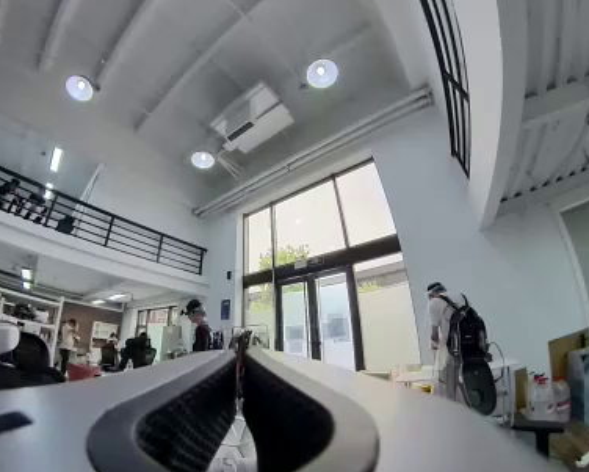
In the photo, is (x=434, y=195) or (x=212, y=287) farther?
(x=212, y=287)

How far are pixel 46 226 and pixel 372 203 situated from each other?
6.313m

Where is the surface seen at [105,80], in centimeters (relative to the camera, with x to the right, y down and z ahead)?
(-395.0, -348.8, 355.0)

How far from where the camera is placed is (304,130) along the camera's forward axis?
17.715ft

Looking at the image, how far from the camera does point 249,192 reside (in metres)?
5.713

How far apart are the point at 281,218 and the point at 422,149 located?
3.314 m

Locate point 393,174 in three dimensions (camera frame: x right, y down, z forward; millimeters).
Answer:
(1852, -1110, 4256)

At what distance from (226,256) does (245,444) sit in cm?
492.2

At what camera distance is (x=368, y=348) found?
3820 millimetres

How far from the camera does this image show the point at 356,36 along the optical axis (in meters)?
3.701

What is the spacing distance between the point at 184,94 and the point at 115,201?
118.73 inches

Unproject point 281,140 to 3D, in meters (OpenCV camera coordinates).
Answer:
(-0.281, -2.387, 5.663)

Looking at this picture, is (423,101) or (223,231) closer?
(423,101)

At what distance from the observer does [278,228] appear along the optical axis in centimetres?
562.3

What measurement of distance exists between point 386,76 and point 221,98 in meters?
3.587

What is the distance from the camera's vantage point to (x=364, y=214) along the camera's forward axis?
4587mm

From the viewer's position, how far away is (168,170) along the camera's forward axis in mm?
5849

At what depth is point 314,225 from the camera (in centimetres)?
511.4

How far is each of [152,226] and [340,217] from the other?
4480mm

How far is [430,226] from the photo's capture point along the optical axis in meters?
3.685
